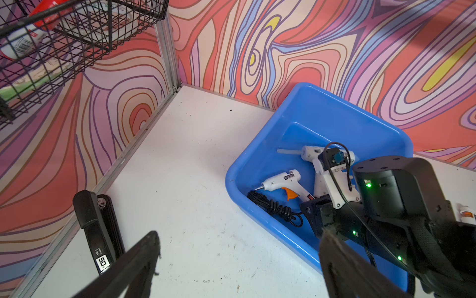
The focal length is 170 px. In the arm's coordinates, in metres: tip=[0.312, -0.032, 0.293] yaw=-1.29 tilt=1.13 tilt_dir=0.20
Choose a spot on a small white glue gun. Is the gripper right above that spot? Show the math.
Small white glue gun: at (286, 181)
Going straight down, the gripper lands at: (217, 270)
Gap right in the picture ≈ 0.155 m
Gap up in the picture ≈ 0.165 m
Picture right, in the arm's axes = (cos(yaw), sin(yaw)) = (cos(-1.29), sin(-1.29)) = (0.277, -0.961)
Picture up, in the arm's axes = (-sin(yaw), cos(yaw)) = (0.961, 0.277)
Move = gap right × picture right + gap up × picture up = 0.155 × (0.277, -0.961) + 0.165 × (0.961, 0.277) = (0.202, -0.103) m
New position = tip + move = (0.312, -0.032) + (0.202, -0.103) = (0.514, -0.135) m
Distance to move = √(0.202² + (-0.103)²) = 0.227 m
Lined up (within 0.02 m)? 0.227 ≥ 0.02, so no
